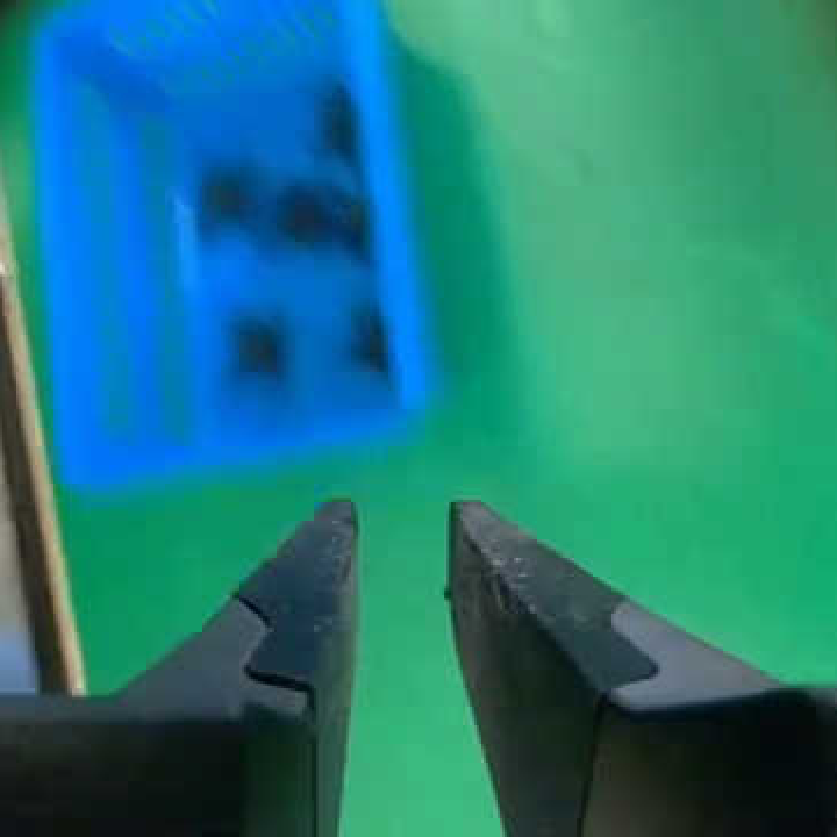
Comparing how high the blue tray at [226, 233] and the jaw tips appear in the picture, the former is higher.
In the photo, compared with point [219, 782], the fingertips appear higher.
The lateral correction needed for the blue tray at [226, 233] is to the left.
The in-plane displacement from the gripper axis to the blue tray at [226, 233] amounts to 5.3 centimeters left and 2.2 centimeters up.
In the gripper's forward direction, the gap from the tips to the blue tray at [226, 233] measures 17.1 centimeters.
